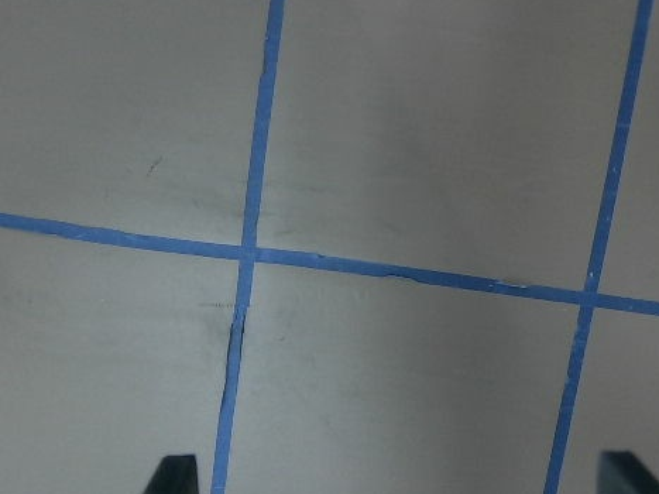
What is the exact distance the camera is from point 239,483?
1.580 feet

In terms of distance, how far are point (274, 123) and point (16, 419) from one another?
11.10 inches

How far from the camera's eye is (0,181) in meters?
0.449

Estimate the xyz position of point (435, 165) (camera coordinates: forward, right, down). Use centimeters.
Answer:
(44.2, 7.2, -5.5)

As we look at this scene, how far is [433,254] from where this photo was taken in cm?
45.1

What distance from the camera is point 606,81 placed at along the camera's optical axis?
430 millimetres

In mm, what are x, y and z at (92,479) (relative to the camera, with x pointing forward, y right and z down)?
(483, -172, 169)

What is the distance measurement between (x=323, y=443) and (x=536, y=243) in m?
0.208

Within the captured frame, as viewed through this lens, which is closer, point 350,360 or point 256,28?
point 256,28

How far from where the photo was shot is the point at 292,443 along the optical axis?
0.476 meters

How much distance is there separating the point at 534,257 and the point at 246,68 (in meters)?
0.235

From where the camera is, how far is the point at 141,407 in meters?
0.473

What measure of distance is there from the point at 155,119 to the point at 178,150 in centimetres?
2.5

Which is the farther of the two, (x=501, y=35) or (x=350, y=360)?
(x=350, y=360)

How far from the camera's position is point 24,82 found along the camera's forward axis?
0.437 meters

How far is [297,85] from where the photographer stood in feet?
1.425

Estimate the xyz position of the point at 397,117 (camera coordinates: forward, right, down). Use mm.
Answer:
(437, 46, -87)

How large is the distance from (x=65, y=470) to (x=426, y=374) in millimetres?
271

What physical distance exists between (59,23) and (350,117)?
0.201 m

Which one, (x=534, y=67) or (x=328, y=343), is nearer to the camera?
(x=534, y=67)

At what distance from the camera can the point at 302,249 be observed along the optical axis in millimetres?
453
